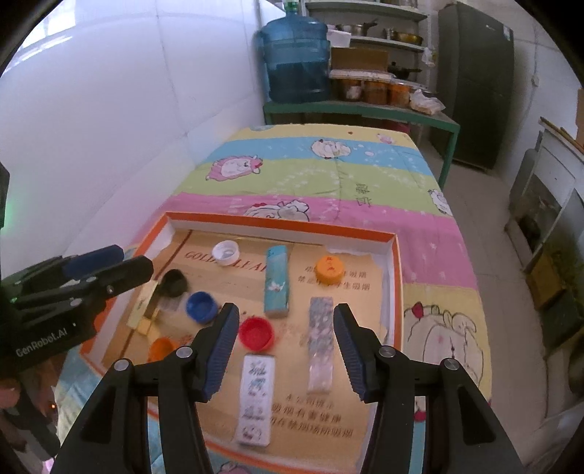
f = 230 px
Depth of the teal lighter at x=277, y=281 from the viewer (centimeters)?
Close to 21.1cm.

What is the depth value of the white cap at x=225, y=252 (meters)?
0.252m from the camera.

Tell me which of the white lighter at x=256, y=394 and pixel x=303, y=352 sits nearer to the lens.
Going with the white lighter at x=256, y=394.

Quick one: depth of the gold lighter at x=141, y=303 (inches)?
It's 7.8in away.

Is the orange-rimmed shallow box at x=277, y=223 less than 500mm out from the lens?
Yes

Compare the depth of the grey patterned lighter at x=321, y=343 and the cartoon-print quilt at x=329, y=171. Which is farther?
The cartoon-print quilt is deeper.

